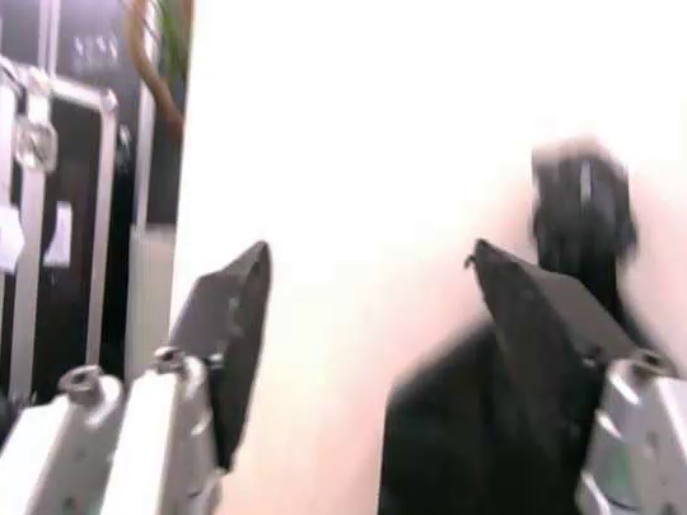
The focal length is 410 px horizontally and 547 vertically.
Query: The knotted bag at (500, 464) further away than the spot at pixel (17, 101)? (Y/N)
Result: N.
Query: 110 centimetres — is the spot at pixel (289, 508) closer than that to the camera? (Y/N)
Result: Y.
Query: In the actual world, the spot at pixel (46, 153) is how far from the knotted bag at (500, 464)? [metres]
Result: 1.068 metres.
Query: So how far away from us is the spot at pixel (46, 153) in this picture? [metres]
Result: 0.943 metres.
